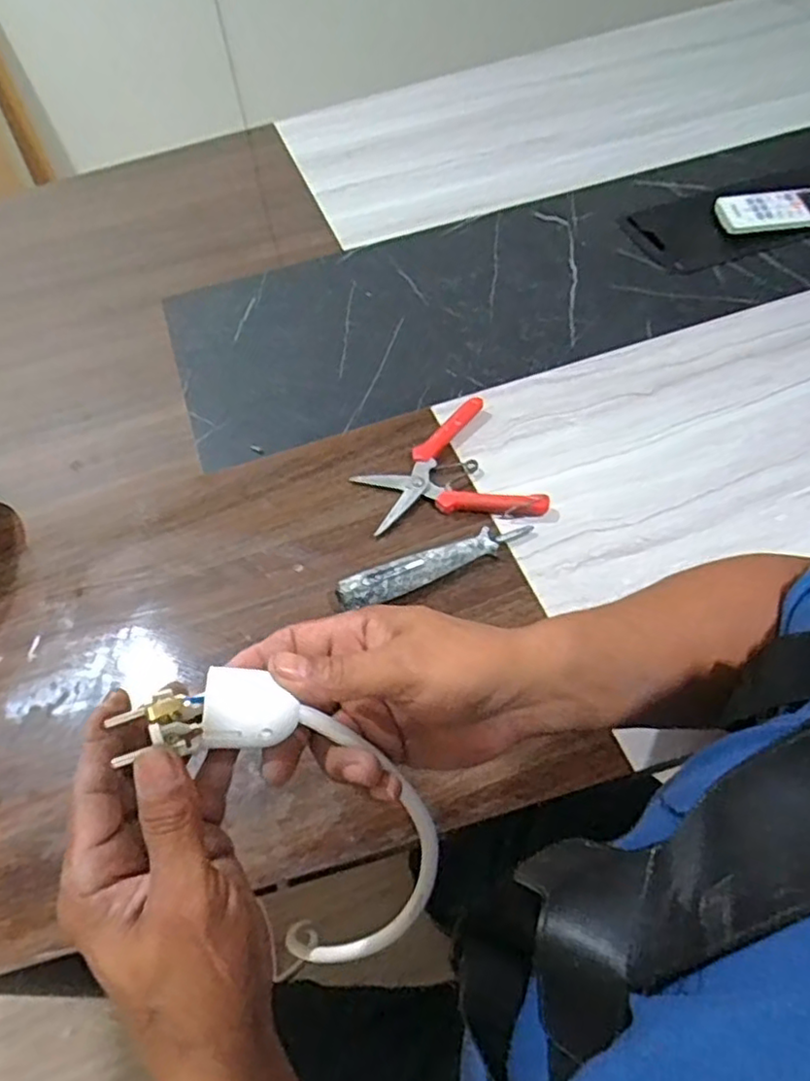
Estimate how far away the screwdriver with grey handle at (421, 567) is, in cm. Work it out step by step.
Opposite edges: (337, 600), (533, 530)
True span across the view ≈ 16.6 cm
Apparent span = √((533 - 337)² + (600 - 530)²) = 208 px
Focal length ≈ 670 px
Depth = focal length × true span / apparent span = 670 × 16.6 / 208 = 53.5 cm
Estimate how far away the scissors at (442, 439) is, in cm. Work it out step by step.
Opposite edges: (354, 484), (480, 397)
True span across the view ≈ 13.5 cm
Apparent span = √((480 - 354)² + (484 - 397)²) = 153 px
Depth = focal length × true span / apparent span = 670 × 13.5 / 153 = 59.1 cm
